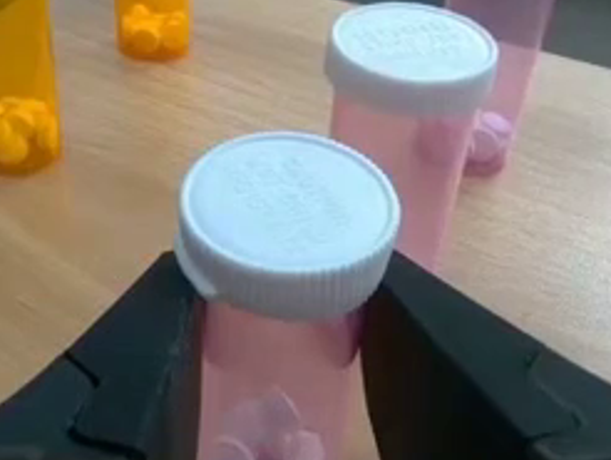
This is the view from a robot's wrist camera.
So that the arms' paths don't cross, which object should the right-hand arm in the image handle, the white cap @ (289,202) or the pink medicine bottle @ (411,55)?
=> the pink medicine bottle
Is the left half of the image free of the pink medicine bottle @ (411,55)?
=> yes
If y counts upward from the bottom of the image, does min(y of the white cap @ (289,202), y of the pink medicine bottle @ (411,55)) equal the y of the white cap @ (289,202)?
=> yes
